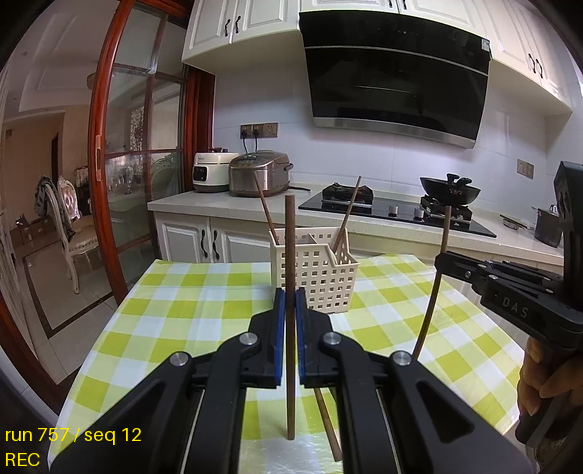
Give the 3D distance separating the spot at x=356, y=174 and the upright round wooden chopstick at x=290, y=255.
1183 millimetres
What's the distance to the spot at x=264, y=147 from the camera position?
1295 millimetres
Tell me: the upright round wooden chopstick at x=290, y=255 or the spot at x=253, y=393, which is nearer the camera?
the upright round wooden chopstick at x=290, y=255
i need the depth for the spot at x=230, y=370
60 millimetres
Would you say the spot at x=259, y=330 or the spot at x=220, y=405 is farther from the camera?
the spot at x=259, y=330
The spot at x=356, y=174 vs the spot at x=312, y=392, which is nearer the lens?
the spot at x=312, y=392
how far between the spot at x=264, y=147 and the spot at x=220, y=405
1397 millimetres
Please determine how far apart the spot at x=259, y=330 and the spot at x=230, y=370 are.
27 millimetres
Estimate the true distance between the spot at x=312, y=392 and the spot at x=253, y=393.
77 millimetres
